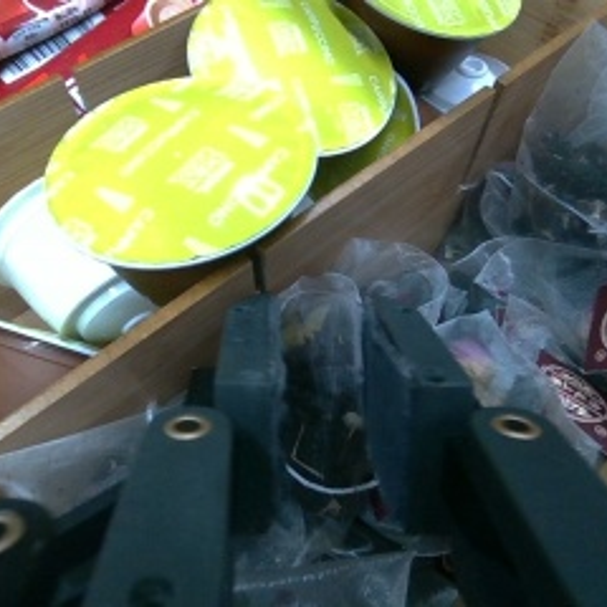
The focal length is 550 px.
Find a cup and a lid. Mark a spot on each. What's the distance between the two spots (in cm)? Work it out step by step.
Cup: at (74, 292), depth ~ 12.7 cm
Lid: at (183, 165), depth ~ 10.2 cm
Offset across the image ~ 3.7 cm
Depth offset = 12.7 - 10.2 = 2.5 cm
Distance = sqrt(offset across the image**2 + depth offset**2) = sqrt(3.7**2 + 2.5**2) = 4.5 cm
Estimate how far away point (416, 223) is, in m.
0.141
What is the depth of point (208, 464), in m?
0.059
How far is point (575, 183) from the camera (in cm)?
11.7
